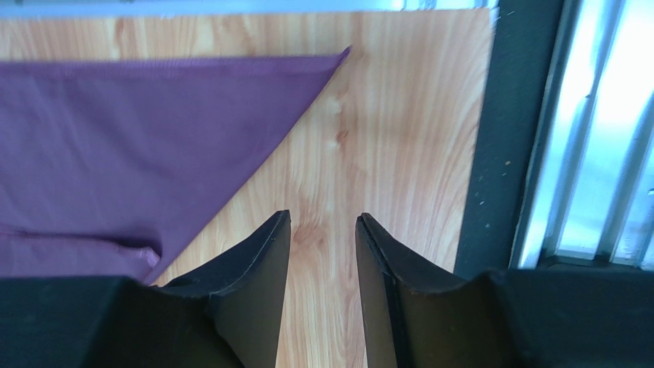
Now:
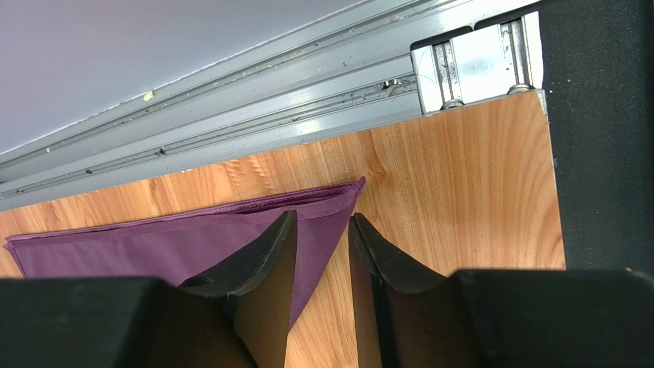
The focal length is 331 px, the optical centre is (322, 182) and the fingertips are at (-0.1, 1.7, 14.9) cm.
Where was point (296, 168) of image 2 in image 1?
[285, 34]
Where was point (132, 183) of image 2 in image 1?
[93, 18]
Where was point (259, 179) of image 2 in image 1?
[246, 39]
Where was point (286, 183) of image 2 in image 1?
[272, 47]
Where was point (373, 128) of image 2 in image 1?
[365, 10]
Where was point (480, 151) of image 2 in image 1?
[440, 48]
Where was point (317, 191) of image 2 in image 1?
[300, 58]
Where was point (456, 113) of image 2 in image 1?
[431, 14]
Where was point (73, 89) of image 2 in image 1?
out of view
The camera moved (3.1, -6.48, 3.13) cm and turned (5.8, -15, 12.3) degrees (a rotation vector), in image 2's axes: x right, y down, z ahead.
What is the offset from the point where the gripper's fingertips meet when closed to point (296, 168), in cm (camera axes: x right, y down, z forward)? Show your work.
Match in image 1: (285, 34)
Lens distortion: small
With the camera's turn undone = (285, 34) rotated by (-5.8, 15, -12.3) degrees = (345, 75)
Disparity in y = 75 - 168 = -93 px
Pixels from centre = 75 - 182 = -107 px
Depth = (focal length × move down - pixels from centre × move ahead) / disparity = (331 × (-6.48) - (-107) × 3.13) / (-93) = (-2144.88 - (-334.91)) / (-93) = -1809.97 / (-93) = 19.5 cm
Right of the camera = (x - centre x) × depth / focal length = (296 - 322) × 19.5 / 331 = -1.5 cm
Down from the camera = (y - centre y) × depth / focal length = (168 - 182) × 19.5 / 331 = -0.8 cm
From the fingertips = (right, down, depth) - fingertips = (-1.5, -0.8, 19.5) - (-0.1, 1.7, 14.9) = (-1.4, -2.5, 4.6) cm
Is that point where the fingertips would close? no
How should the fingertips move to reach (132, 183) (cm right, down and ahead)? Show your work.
Match in image 1: (93, 18)
Lens distortion: small
With the camera's turn undone = (93, 18) rotated by (-5.8, 15, -12.3) degrees = (188, 111)
Disparity in y = 111 - 183 = -72 px
Pixels from centre = 111 - 182 = -71 px
Depth = (focal length × move down - pixels from centre × move ahead) / disparity = (331 × (-6.48) - (-71) × 3.13) / (-72) = (-2144.88 - (-222.23)) / (-72) = -1922.65 / (-72) = 26.7 cm
Right of the camera ≈ -15.5 cm
Down from the camera ≈ 0.1 cm
From the fingertips = (right, down, depth) - fingertips = (-15.5, 0.1, 26.7) - (-0.1, 1.7, 14.9) = (-15.4, -1.6, 11.8) cm
Is that point where the fingertips would close? no
